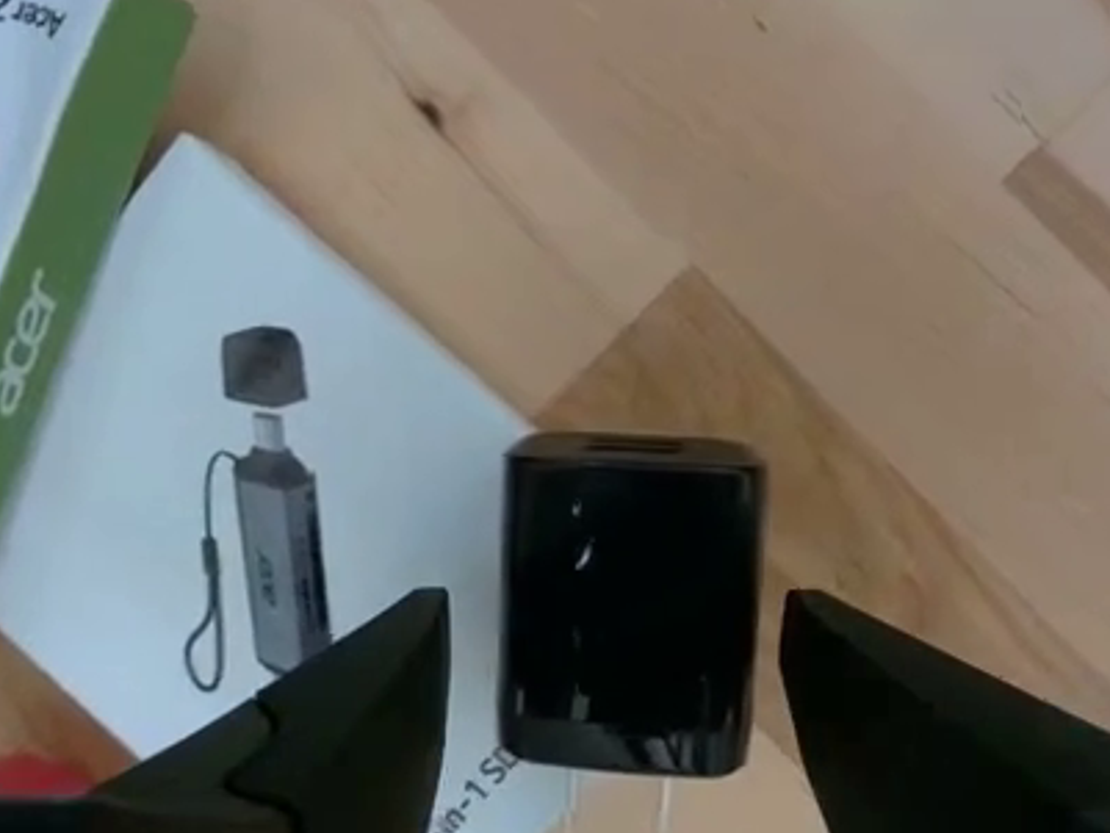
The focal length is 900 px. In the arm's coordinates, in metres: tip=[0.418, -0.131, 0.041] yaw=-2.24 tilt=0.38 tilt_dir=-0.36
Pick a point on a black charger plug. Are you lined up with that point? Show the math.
Black charger plug: at (632, 612)
Going straight down, the gripper lands at: (623, 632)
Error right in the image ≈ 0.001 m
Error up in the image ≈ 0.003 m
Image right, in the arm's axes = (cos(yaw), sin(yaw)) = (cos(-2.24), sin(-2.24)) = (-0.620, -0.784)
Image up, in the arm's axes = (-sin(yaw), cos(yaw)) = (0.784, -0.620)
Move = error right · image right + error up · image up = 0.001 · (-0.620, -0.784) + 0.003 · (0.784, -0.620) = (0.002, -0.003) m
Goal = tip + move = (0.418, -0.131) + (0.002, -0.003) = (0.420, -0.134) m
Length of the move = √(0.002² + (-0.003)²) = 0.004 m
Lined up (within 0.02 m)? 0.004 < 0.02, so yes
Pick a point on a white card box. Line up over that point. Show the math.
White card box: at (247, 496)
Going straight down, the gripper lands at: (623, 632)
Error right in the image ≈ -0.060 m
Error up in the image ≈ 0.016 m
Image right, in the arm's axes = (cos(yaw), sin(yaw)) = (cos(-2.24), sin(-2.24)) = (-0.620, -0.784)
Image up, in the arm's axes = (-sin(yaw), cos(yaw)) = (0.784, -0.620)
Move = error right · image right + error up · image up = -0.060 · (-0.620, -0.784) + 0.016 · (0.784, -0.620) = (0.050, 0.037) m
Goal = tip + move = (0.418, -0.131) + (0.050, 0.037) = (0.468, -0.094) m
Length of the move = √(0.050² + 0.037²) = 0.062 m
Lined up already (within 0.02 m)? 0.062 ≥ 0.02, so no
